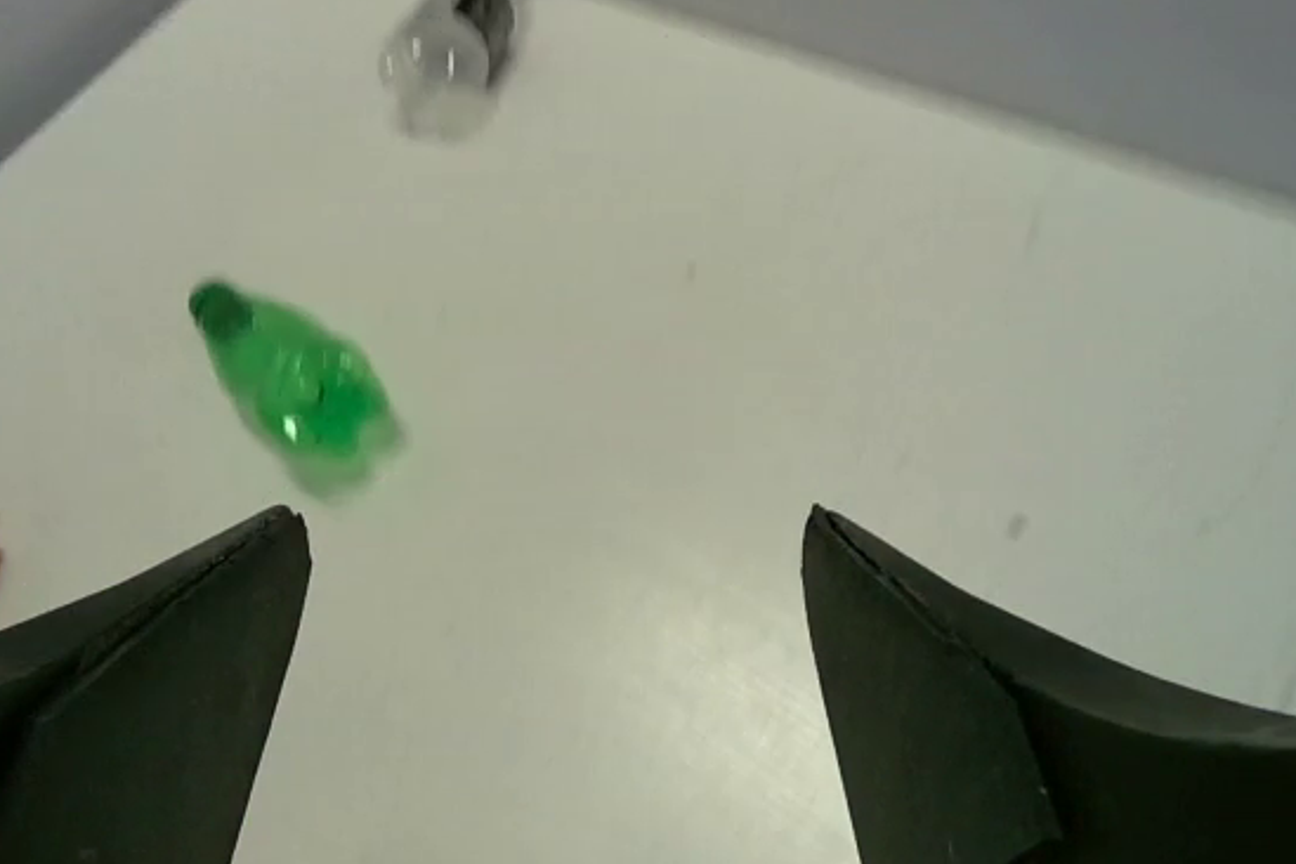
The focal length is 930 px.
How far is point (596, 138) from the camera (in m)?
0.558
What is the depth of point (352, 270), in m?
0.547
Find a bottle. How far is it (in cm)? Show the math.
Position in the image: (442, 62)
Edge pixels: (415, 11), (511, 51)
Span in the image = √((511 − 415)² + (51 − 11)²) = 104 px
Real span ≈ 6.5 cm
Distance = focal length × real span ÷ span in the image = 930 × 6.5 ÷ 104 = 58.1 cm
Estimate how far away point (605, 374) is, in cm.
47.6
